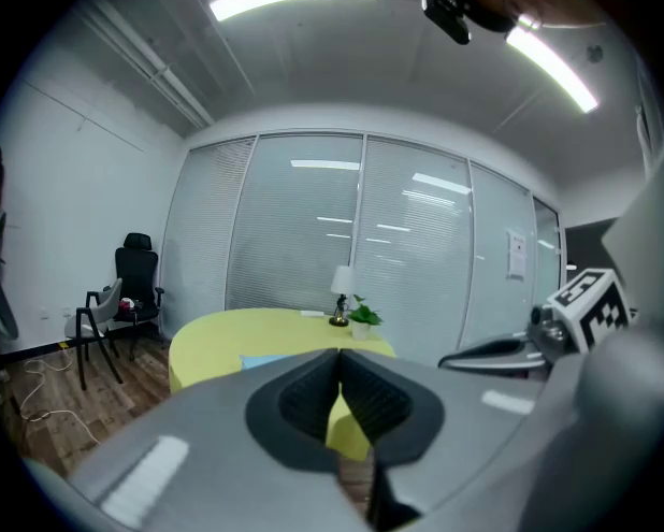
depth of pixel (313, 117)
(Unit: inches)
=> Roughly 53.2 inches.
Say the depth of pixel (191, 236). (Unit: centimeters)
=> That's 139.3 centimeters.
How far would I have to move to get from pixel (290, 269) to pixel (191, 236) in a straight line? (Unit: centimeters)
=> About 119.1 centimeters.
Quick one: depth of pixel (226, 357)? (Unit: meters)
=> It's 0.444 meters away.
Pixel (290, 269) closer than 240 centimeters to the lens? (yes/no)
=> Yes.
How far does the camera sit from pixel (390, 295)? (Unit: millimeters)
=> The camera is 1246 millimeters from pixel (390, 295).
